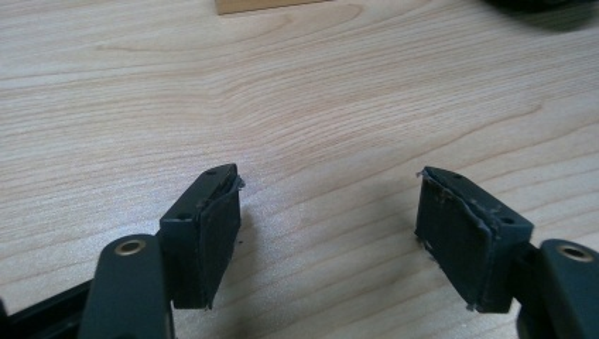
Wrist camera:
Q: Which of the point at [531, 76] and the point at [233, 206] is at the front, depth-wise?
A: point at [233, 206]
Q: The point at [197, 297] is how far from the point at [95, 21] (cm)? Number only.
A: 16
Q: depth from camera for the point at [430, 69]
Measure in cm. Number only.
A: 15
Q: I need to know: is the point at [51, 209] nearer the camera than the point at [95, 21] is? Reply YES or NO.
A: YES
Q: Say the depth of the point at [197, 297]. Measure in cm. Number only.
A: 7
Q: How far away from the viewer does the point at [40, 294] sit (cm)? Number only.
A: 9
Q: how far away is the point at [233, 206] from the point at [531, 76]
Measure in cm. Number only.
A: 16
